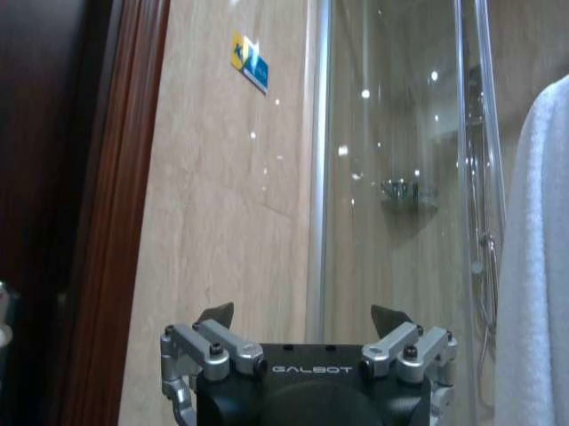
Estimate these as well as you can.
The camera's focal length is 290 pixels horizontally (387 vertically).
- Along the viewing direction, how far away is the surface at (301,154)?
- 835 mm
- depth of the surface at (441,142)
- 725 mm
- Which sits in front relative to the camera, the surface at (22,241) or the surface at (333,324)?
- the surface at (22,241)
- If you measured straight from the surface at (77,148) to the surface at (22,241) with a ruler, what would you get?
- 122 mm
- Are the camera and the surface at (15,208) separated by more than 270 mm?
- yep
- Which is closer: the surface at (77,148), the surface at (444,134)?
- the surface at (77,148)
